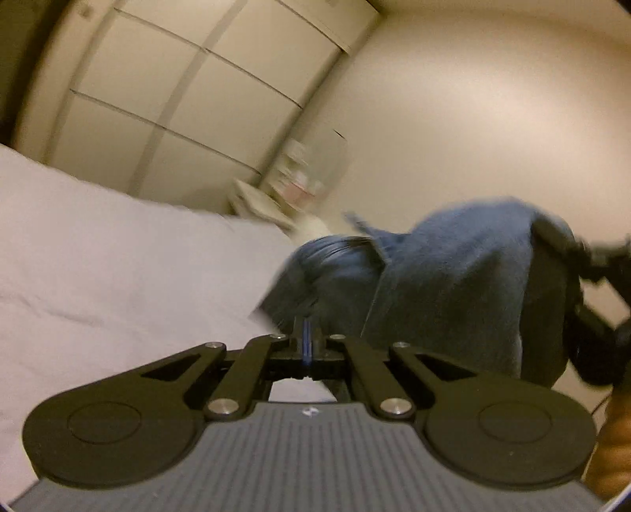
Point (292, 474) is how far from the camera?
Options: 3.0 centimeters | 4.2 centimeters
4.2 centimeters
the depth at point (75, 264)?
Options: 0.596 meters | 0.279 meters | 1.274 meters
0.596 meters
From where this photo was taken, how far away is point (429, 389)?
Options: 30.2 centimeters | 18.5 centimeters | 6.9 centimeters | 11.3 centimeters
6.9 centimeters
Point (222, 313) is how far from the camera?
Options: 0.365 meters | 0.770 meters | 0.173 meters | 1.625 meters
0.770 meters
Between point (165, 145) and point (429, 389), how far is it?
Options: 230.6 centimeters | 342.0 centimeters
230.6 centimeters
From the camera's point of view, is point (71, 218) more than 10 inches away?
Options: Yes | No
Yes
